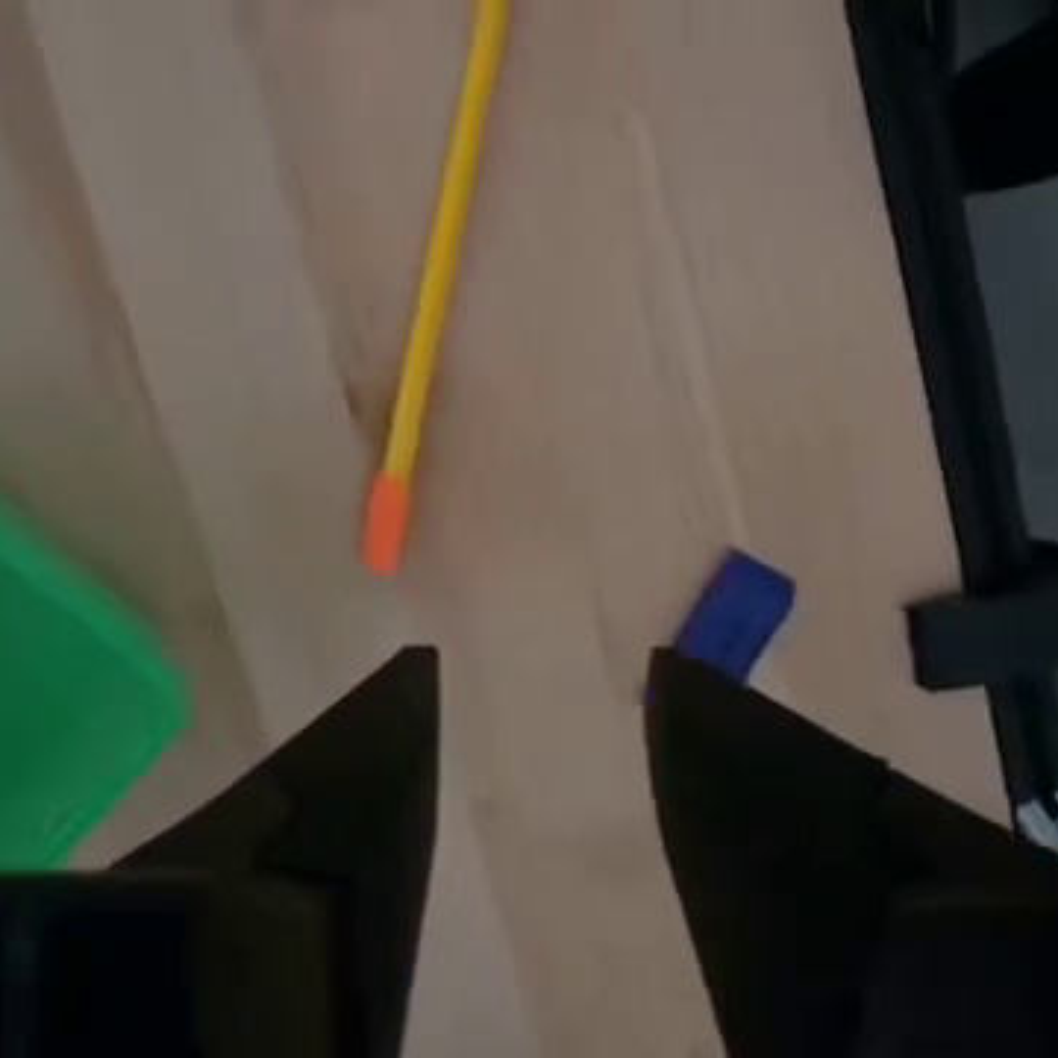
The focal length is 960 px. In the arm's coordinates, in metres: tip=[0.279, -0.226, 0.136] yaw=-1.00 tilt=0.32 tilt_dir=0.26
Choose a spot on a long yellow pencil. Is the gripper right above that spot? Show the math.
Long yellow pencil: pixel (386, 524)
Going straight down, the gripper lands at: (460, 583)
Gap right in the image ≈ -0.019 m
Gap up in the image ≈ 0.016 m
Image right, in the arm's axes = (cos(yaw), sin(yaw)) = (cos(-1.00), sin(-1.00)) = (0.540, -0.841)
Image up, in the arm's axes = (-sin(yaw), cos(yaw)) = (0.841, 0.540)
Move = gap right * image right + gap up * image up = -0.019 * (0.540, -0.841) + 0.016 * (0.841, 0.540) = (0.003, 0.025) m
New position = tip + move = (0.279, -0.226) + (0.003, 0.025) = (0.282, -0.201) m
Distance to move = sqrt(0.003^2 + 0.025^2) = 0.025 m
Lined up (within 0.02 m)? 0.025 >= 0.02, so no
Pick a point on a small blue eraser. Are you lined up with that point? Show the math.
Small blue eraser: pixel (745, 603)
Going straight down, the gripper lands at: (460, 583)
Gap right in the image ≈ 0.076 m
Gap up in the image ≈ -0.006 m
Image right, in the arm's axes = (cos(yaw), sin(yaw)) = (cos(-1.00), sin(-1.00)) = (0.540, -0.841)
Image up, in the arm's axes = (-sin(yaw), cos(yaw)) = (0.841, 0.540)
Move = gap right * image right + gap up * image up = 0.076 * (0.540, -0.841) + (-0.006) * (0.841, 0.540) = (0.036, -0.067) m
New position = tip + move = (0.279, -0.226) + (0.036, -0.067) = (0.315, -0.293) m
Distance to move = sqrt(0.036^2 + (-0.067)^2) = 0.076 m
Lined up (within 0.02 m)? 0.076 >= 0.02, so no
